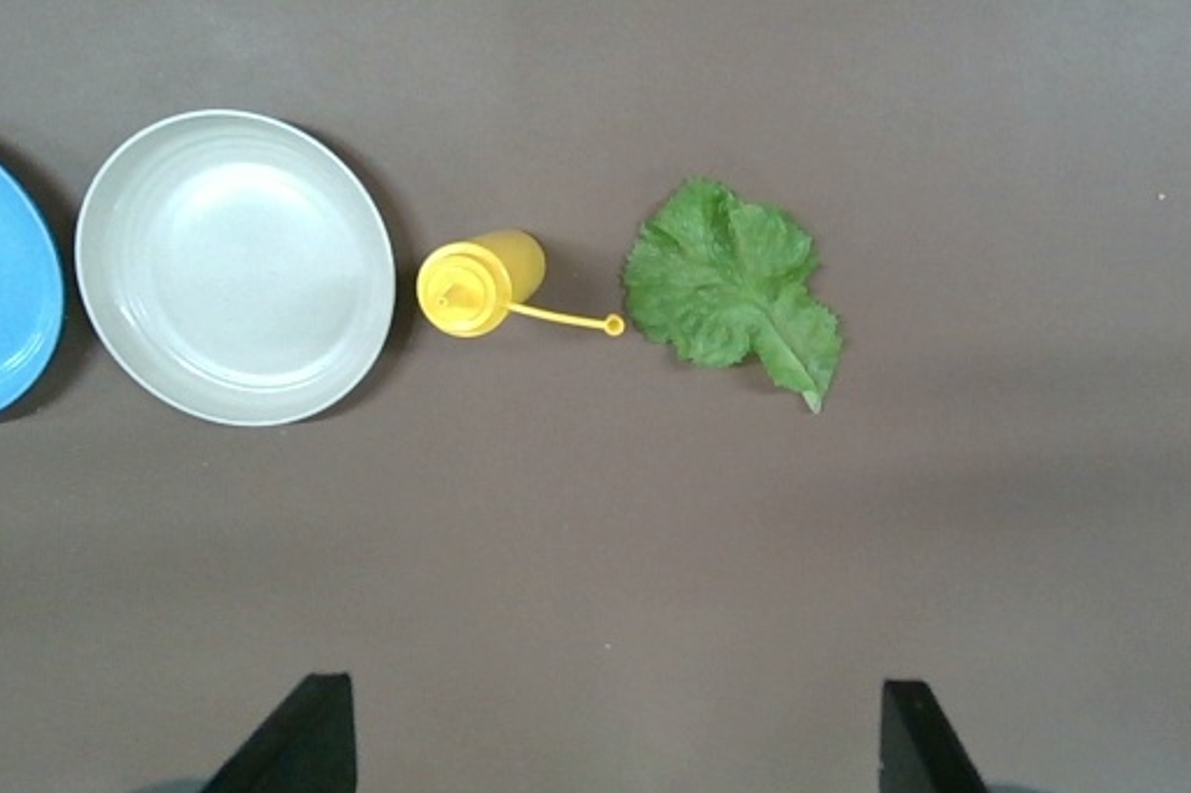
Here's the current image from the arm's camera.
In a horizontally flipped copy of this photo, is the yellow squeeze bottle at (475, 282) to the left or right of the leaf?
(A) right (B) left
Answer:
A
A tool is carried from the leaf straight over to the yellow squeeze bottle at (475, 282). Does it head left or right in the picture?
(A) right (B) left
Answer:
B
